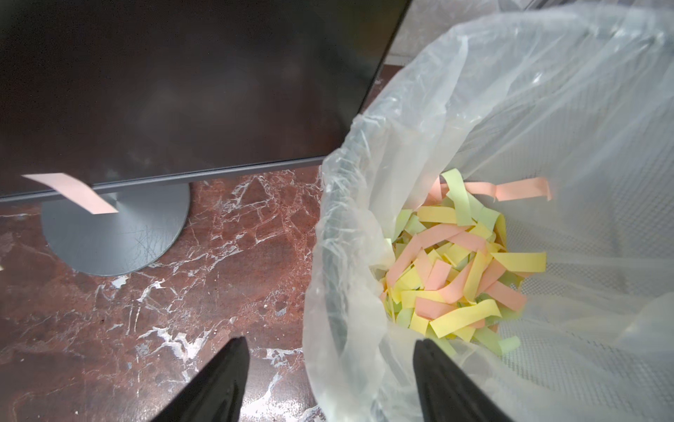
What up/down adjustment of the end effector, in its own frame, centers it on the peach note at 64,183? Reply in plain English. The gripper should go 3.2 cm up.
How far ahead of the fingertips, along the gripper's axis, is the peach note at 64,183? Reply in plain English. About 9.0 cm.
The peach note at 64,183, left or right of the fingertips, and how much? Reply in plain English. Looks like 18.5 cm to the left.
